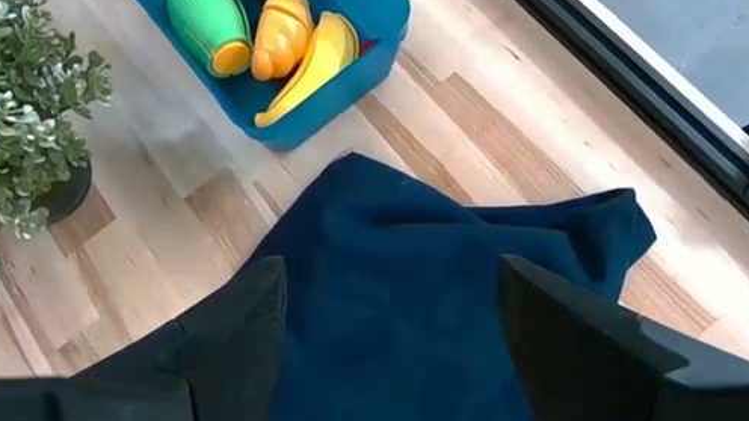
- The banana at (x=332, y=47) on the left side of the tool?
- Yes
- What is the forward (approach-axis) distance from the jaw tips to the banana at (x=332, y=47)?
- Roughly 24.4 cm
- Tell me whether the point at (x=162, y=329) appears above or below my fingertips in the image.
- Below
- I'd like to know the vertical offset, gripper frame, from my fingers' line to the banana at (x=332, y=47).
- 3.1 cm up
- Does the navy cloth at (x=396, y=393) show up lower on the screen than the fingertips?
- Yes
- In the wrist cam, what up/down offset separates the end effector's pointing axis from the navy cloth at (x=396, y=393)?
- 16.0 cm down
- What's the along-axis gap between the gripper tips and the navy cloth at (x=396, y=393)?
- Roughly 13.6 cm
